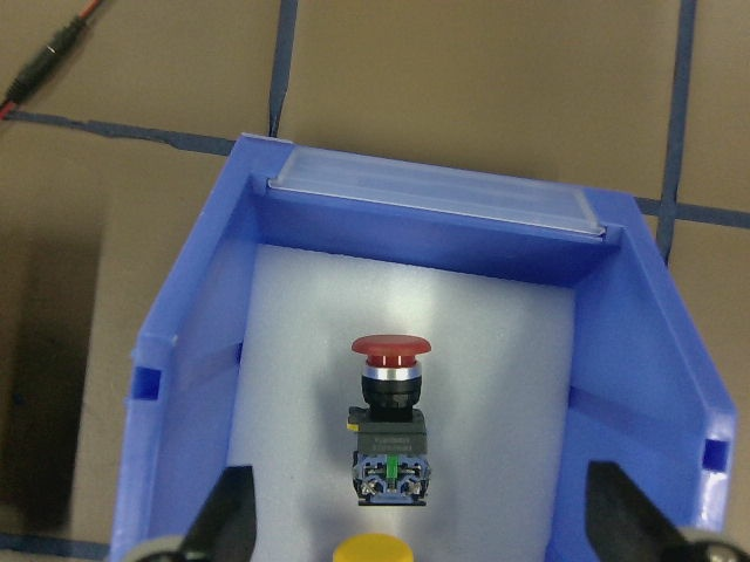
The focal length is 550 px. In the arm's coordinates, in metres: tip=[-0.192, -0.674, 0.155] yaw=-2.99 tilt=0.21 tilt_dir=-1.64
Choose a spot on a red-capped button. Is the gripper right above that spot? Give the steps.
Red-capped button: at (389, 410)
Spot straight below the gripper: (395, 426)
Error right in the picture: about -0.003 m
Error up in the picture: about 0.007 m
Picture right, in the arm's axes = (cos(yaw), sin(yaw)) = (cos(-2.99), sin(-2.99)) = (-0.989, -0.151)
Picture up, in the arm's axes = (-sin(yaw), cos(yaw)) = (0.151, -0.989)
Move = error right * picture right + error up * picture up = -0.003 * (-0.989, -0.151) + 0.007 * (0.151, -0.989) = (0.004, -0.006) m
Goal = tip + move = (-0.192, -0.674) + (0.004, -0.006) = (-0.188, -0.680) m
Length of the move = sqrt(0.004^2 + (-0.006)^2) = 0.007 m
Lined up (within 0.02 m)? 0.007 < 0.02, so yes
